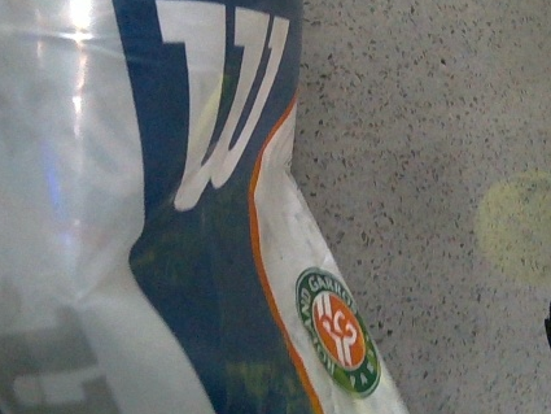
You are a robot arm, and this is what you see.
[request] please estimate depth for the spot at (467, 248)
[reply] 8.7 inches, roughly.
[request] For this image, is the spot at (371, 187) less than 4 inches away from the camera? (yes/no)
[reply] no
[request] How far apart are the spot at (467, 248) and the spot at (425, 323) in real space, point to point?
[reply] Around 1.6 inches, point to point.
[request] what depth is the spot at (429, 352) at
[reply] 8.0 inches from the camera.
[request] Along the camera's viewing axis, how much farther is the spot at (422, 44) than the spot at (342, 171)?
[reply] 1.1 inches.
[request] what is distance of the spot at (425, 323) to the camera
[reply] About 8.0 inches from the camera.
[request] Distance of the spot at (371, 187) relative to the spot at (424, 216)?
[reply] Roughly 1.2 inches.
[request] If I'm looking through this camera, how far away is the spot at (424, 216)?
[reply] Close to 8.1 inches.
